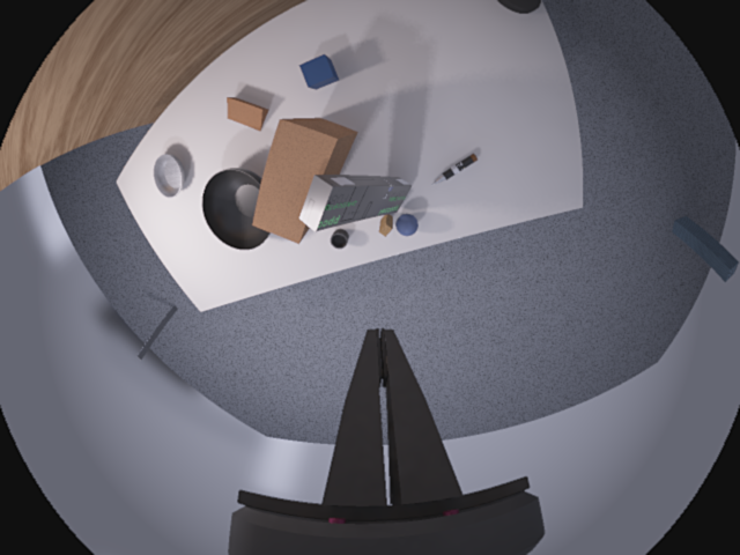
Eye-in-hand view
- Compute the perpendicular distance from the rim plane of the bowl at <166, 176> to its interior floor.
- approx. 2.4 cm
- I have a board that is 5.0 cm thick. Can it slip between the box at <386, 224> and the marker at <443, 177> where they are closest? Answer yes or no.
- yes
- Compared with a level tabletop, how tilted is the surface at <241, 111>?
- approx. 30 deg
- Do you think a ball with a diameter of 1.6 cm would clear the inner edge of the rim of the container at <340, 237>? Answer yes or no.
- yes
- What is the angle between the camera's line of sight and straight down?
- approx. 37 deg
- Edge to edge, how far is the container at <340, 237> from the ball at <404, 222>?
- approx. 9.1 cm
